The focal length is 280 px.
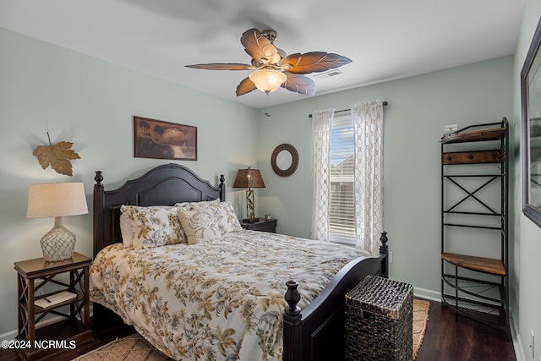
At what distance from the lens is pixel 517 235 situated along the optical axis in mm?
2588

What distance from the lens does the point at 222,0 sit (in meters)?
2.02

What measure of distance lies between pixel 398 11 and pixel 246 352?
255 centimetres

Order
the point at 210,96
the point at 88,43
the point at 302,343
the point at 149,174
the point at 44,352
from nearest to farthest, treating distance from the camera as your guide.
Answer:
the point at 302,343 → the point at 44,352 → the point at 88,43 → the point at 149,174 → the point at 210,96

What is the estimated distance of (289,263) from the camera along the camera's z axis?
2260 mm

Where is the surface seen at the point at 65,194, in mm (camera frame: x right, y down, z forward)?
(-1721, 121, 2389)

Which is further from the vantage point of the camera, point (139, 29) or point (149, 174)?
point (149, 174)

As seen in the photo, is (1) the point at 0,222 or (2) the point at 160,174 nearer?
(1) the point at 0,222

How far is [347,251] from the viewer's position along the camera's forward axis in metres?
2.62

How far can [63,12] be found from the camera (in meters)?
2.18

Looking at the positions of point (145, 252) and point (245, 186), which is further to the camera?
point (245, 186)

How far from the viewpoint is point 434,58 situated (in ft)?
9.80

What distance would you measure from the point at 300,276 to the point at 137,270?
4.38 feet

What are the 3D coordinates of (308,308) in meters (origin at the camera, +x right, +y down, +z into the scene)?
(0.21, 0.70, 1.56)

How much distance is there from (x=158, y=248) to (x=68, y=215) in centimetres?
79

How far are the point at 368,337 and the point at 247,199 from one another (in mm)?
3128

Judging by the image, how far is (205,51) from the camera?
2.81m

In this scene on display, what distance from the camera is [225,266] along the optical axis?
2168 mm

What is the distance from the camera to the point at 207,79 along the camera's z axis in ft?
11.8

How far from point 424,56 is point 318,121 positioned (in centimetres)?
160

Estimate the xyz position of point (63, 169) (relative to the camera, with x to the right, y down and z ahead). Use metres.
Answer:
(-1.96, -0.10, 2.69)

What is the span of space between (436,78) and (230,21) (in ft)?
8.10

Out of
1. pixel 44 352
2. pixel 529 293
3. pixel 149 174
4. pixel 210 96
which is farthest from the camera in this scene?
pixel 210 96
